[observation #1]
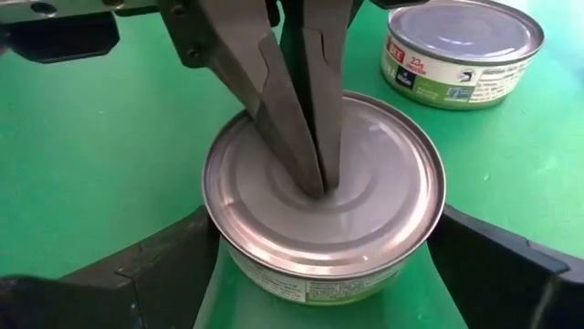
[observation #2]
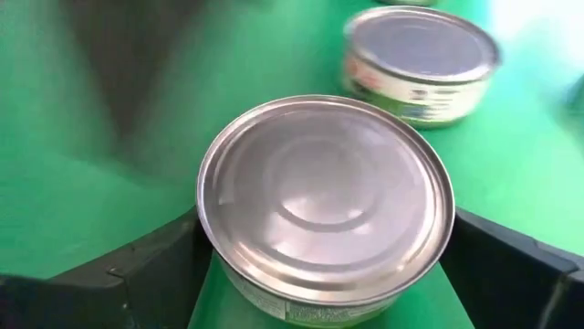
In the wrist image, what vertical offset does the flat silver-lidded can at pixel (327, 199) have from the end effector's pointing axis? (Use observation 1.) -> up 10 mm
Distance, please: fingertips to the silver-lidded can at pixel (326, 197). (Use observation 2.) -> about 16 mm
